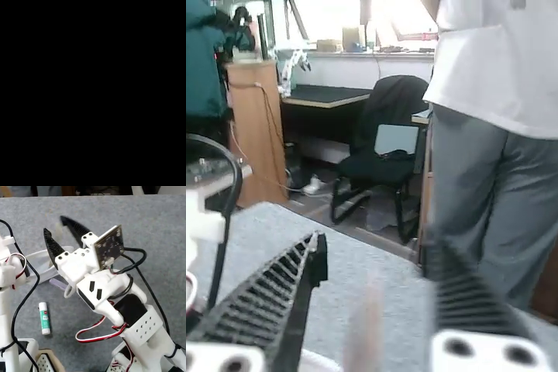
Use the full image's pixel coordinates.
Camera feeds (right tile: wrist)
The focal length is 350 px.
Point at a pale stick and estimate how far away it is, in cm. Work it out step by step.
Location: (365, 329)
Endpoints: (350, 323), (382, 324)
Span in pixels = sqrt((382 - 350)^2 + (324 - 323)^2) = 32 px
True span: about 4.1 cm
Depth = focal length * true span / span in pixels = 350 * 4.1 / 32 = 44.8 cm
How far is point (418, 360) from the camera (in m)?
0.40
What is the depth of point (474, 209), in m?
0.80
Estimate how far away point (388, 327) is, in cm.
43.6
